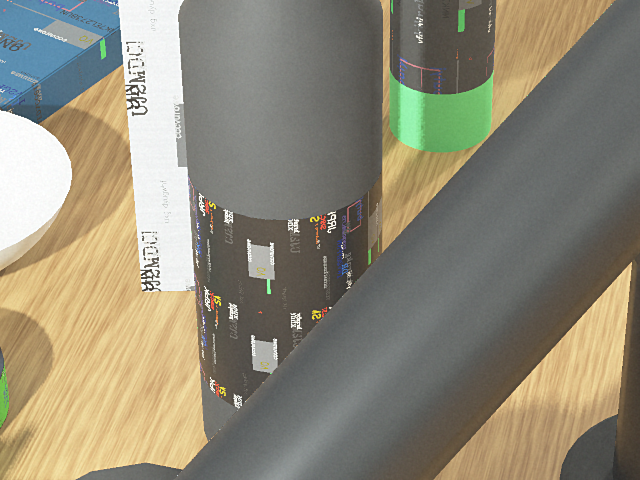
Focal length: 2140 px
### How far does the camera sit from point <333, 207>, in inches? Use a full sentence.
The camera is separated from point <333, 207> by 36.7 inches.

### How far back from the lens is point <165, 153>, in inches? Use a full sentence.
The camera's distance to point <165, 153> comes out to 42.8 inches.

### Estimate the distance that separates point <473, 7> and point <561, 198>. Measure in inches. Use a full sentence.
The vector from point <473, 7> to point <561, 198> has a length of 19.0 inches.

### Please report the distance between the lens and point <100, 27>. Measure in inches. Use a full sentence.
The camera is separated from point <100, 27> by 51.3 inches.

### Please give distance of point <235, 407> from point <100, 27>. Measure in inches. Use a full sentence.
In the real scene, point <235, 407> and point <100, 27> are separated by 14.7 inches, point to point.

